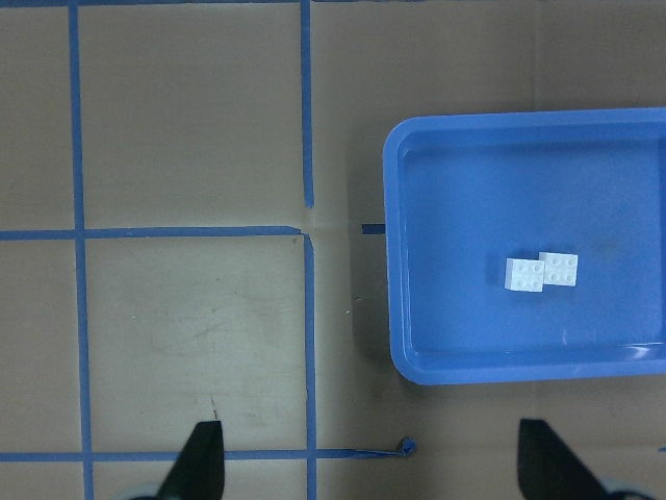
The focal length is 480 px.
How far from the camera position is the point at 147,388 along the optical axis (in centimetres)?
51.8

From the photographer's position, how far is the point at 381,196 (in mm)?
511

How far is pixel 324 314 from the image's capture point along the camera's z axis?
1.689 feet

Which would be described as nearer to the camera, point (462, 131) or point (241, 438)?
point (462, 131)

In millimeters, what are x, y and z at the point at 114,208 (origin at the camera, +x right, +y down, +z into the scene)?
(-237, -43, 512)

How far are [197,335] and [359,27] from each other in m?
0.369

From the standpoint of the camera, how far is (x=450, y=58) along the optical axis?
1.659 feet

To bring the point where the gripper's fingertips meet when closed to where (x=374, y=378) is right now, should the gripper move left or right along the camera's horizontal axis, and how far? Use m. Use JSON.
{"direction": "right", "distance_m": 0.027}

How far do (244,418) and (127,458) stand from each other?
135 mm

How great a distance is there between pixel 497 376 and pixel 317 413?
192 mm

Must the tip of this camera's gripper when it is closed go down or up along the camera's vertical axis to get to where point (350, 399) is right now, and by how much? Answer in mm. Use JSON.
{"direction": "down", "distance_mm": 103}

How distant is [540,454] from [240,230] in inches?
16.57

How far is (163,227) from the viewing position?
0.513 metres

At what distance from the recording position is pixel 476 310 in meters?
0.513

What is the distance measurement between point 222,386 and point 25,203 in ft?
0.941

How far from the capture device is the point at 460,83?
0.506 meters

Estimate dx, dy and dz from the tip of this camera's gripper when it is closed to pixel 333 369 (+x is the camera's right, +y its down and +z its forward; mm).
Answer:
(-16, 70, 356)

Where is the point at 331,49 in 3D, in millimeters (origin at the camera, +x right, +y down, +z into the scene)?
(-6, -210, 506)

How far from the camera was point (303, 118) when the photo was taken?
0.508 m

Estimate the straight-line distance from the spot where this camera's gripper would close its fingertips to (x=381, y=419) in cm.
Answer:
38.1

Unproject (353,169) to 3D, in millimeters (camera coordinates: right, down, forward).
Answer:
(17, -85, 510)

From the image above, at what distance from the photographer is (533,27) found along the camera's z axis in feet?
1.653

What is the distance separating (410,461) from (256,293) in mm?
247

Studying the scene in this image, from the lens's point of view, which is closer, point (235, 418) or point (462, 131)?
point (462, 131)
